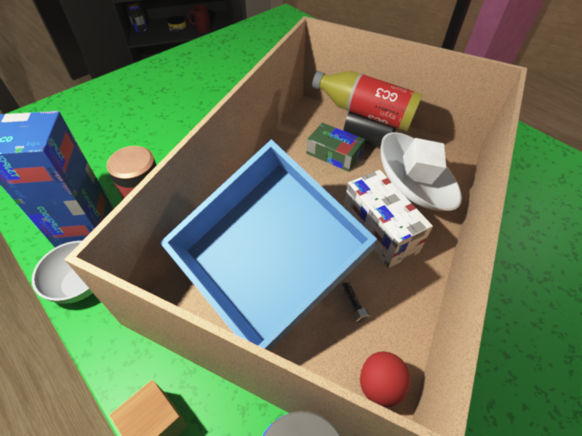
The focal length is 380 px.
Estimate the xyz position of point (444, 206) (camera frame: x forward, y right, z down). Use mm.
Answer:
(606, 242, -18)

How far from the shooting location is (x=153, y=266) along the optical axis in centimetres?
53.6

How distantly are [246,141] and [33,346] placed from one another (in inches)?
46.49

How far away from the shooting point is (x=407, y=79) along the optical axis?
72.0 cm

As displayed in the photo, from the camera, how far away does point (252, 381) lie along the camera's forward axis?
42.1 cm

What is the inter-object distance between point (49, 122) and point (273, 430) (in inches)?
17.08

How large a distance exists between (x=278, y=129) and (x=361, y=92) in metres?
0.197

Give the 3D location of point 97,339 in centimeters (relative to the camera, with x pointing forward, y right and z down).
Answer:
(51.3, -25.9, 16.3)

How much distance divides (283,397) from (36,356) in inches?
49.53

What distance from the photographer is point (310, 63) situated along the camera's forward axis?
78.6cm

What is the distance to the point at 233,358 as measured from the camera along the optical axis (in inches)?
15.10

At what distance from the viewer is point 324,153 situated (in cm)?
70.9

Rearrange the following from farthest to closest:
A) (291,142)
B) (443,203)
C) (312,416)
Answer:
(291,142) → (443,203) → (312,416)

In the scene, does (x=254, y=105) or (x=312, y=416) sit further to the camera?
(x=254, y=105)

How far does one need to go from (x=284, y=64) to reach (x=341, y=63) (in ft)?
0.416

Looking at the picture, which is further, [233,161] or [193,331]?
[233,161]

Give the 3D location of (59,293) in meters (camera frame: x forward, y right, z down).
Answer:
(0.545, -0.330, 0.108)

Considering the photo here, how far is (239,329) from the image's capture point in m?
0.453

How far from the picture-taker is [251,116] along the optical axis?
0.654 meters

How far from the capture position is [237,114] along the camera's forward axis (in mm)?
606

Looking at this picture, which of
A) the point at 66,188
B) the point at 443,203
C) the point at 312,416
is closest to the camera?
the point at 312,416

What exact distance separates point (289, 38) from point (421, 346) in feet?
1.812

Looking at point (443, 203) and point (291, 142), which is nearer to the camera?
point (443, 203)
